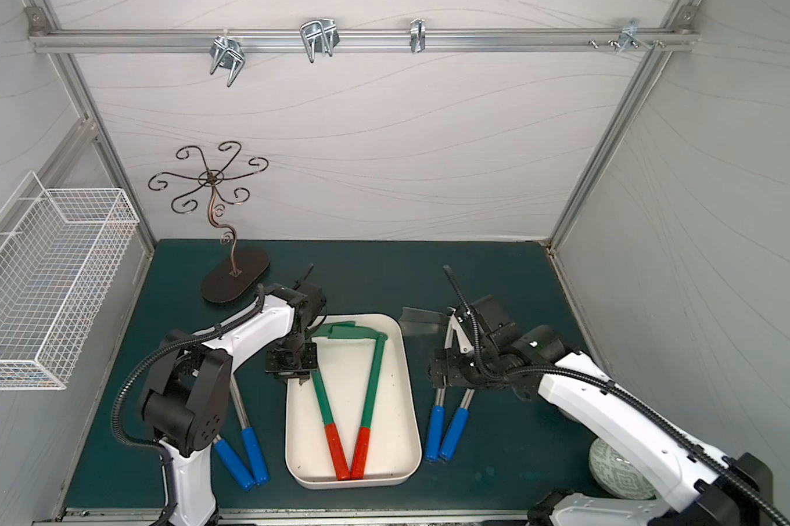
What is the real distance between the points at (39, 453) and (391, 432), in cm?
67.8
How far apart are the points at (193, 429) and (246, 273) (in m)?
0.686
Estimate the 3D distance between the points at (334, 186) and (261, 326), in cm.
62.1
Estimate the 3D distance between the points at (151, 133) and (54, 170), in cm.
24.8
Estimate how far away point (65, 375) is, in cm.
61.0
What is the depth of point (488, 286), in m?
1.160
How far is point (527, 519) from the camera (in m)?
0.707
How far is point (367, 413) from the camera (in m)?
0.899
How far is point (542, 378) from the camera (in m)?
0.536
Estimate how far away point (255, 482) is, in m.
0.811
